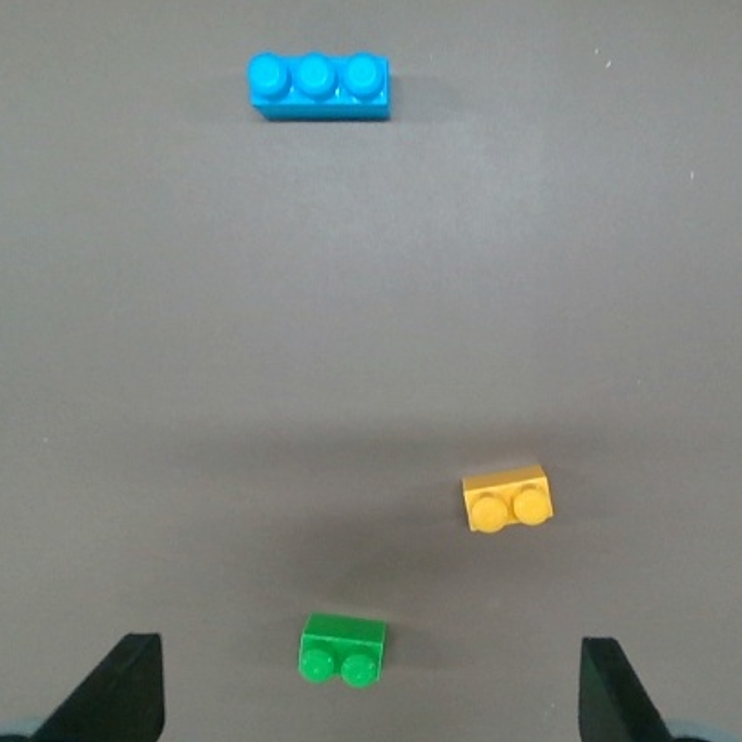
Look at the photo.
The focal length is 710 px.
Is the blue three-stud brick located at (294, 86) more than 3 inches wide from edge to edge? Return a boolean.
False
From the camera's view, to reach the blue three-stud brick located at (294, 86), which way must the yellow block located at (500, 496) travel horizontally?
Left.
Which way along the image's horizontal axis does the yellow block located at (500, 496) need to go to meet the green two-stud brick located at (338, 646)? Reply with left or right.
Left.
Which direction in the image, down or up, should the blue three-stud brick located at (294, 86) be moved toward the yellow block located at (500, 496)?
Down.
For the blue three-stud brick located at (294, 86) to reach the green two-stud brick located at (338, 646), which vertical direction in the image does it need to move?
Down.
